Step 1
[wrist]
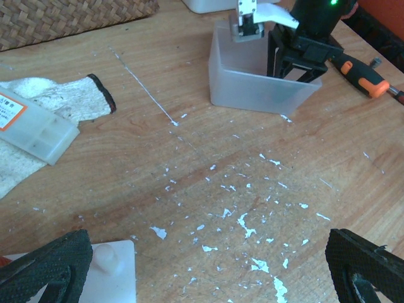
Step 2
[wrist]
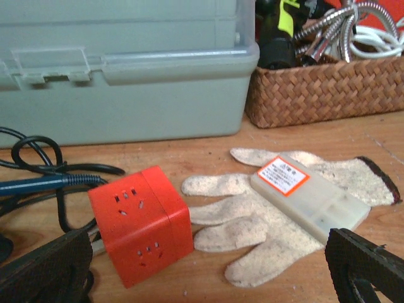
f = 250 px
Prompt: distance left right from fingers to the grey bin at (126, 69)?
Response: Left: 8.5 centimeters.

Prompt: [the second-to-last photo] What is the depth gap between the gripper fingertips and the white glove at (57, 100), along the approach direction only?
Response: 21.6 centimeters.

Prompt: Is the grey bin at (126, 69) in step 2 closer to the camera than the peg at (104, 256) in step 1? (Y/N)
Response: N.

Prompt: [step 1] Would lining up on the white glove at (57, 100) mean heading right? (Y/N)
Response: N.

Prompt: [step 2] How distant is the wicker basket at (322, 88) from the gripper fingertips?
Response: 29.7 centimeters.

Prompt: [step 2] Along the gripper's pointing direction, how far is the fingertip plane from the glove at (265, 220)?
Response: 10.4 centimeters.

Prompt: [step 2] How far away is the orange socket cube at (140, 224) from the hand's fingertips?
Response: 8.0 centimeters.

